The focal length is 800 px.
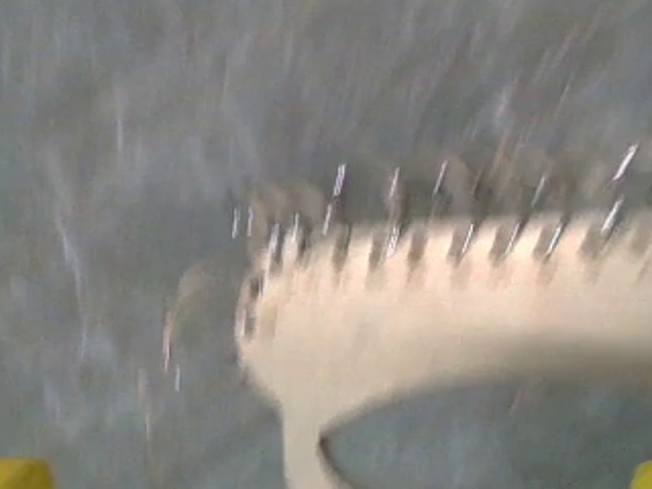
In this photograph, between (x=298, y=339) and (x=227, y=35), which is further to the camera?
(x=227, y=35)

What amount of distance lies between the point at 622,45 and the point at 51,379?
0.18m

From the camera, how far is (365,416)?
0.20m

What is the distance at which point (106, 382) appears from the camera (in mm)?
233

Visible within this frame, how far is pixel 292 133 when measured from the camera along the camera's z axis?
0.691 feet

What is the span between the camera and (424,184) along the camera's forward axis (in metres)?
0.19

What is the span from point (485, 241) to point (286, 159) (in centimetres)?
5.9

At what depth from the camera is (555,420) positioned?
17.4 cm

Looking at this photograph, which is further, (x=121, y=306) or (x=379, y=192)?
(x=121, y=306)

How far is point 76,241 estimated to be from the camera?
0.797 feet

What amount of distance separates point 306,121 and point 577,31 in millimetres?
72

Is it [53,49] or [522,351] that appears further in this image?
[53,49]

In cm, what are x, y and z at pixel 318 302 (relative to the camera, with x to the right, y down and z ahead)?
(-0.2, 1.4, 20.0)

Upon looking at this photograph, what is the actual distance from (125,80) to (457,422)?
0.14 meters

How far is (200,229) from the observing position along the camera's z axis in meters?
0.22

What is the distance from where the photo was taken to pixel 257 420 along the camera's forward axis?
0.685ft

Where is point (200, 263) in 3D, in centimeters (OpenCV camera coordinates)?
(-3.4, 0.5, 22.1)

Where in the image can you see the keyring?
[598, 296]
